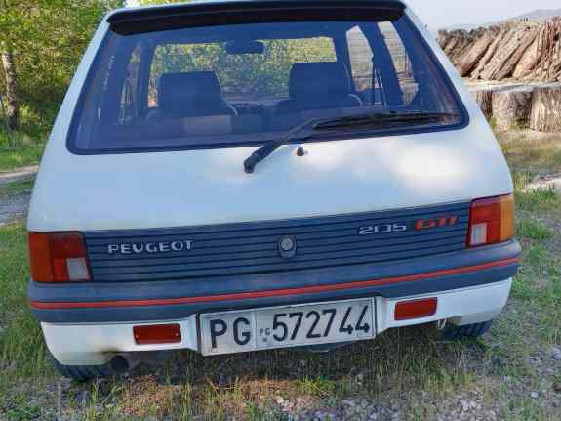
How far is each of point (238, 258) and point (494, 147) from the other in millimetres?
1090

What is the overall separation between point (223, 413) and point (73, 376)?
0.69 meters

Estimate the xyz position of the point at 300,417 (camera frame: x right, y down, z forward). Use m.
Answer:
(0.08, 0.85, 2.35)

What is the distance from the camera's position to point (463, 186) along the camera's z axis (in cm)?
213

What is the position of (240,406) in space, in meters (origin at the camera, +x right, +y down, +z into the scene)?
(-0.17, 0.83, 2.43)

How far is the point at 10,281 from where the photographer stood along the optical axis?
394 centimetres

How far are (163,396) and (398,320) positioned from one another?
1096 millimetres

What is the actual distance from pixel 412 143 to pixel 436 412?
43.2 inches

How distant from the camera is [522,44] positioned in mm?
10626

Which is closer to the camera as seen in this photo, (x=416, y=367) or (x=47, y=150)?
(x=47, y=150)

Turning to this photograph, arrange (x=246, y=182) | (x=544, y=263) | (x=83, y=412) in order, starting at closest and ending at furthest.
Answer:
1. (x=246, y=182)
2. (x=83, y=412)
3. (x=544, y=263)

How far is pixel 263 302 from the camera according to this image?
2.02 meters

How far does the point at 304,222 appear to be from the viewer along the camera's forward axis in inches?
79.2

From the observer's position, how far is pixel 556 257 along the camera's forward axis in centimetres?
394

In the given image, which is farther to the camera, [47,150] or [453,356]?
[453,356]

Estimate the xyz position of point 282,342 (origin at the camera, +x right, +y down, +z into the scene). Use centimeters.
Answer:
(1, 49, 213)

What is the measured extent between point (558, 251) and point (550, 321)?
119cm

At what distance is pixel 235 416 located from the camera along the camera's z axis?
7.78 feet

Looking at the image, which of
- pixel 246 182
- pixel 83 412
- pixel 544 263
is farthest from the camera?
pixel 544 263

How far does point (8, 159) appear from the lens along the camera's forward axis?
11071 millimetres

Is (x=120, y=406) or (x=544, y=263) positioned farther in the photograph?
(x=544, y=263)

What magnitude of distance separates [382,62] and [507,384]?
163cm

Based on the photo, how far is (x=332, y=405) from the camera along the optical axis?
2.42 metres
